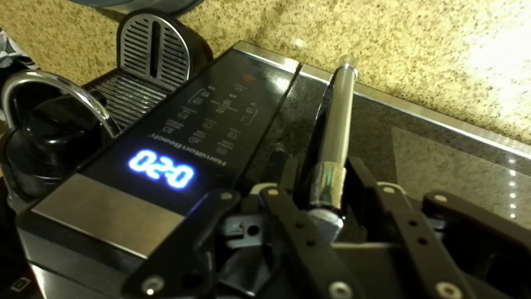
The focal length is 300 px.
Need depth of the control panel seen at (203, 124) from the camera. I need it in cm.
about 21.0 cm
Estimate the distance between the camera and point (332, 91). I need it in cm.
about 24.1 cm
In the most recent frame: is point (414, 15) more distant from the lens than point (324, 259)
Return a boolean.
true
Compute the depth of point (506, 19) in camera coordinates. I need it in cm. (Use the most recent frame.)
about 28.6 cm
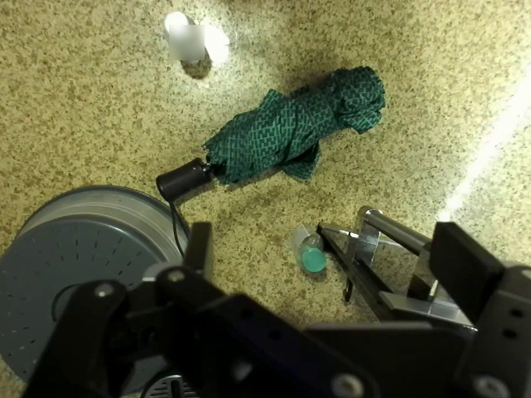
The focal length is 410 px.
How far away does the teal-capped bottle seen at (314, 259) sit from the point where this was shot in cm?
about 39.9 cm
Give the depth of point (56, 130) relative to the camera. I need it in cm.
about 49.2 cm
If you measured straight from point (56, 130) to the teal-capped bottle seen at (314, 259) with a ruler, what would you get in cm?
about 35.2 cm
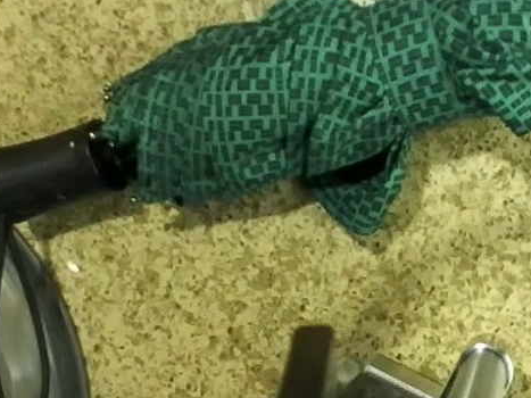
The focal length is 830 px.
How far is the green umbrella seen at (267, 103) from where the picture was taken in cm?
about 33.5 cm
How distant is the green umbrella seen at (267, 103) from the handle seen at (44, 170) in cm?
about 11.2 cm
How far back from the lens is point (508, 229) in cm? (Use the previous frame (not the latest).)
about 51.6 cm
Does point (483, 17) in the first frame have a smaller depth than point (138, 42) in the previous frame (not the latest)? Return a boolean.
true
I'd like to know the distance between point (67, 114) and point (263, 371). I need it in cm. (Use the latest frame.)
about 15.5 cm
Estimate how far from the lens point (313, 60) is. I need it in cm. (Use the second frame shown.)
about 49.0 cm
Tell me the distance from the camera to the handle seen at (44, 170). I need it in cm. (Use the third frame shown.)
about 38.8 cm
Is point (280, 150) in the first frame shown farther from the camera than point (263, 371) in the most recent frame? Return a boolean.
false
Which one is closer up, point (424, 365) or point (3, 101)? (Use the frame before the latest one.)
point (424, 365)
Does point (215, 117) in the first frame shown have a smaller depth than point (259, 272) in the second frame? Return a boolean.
true
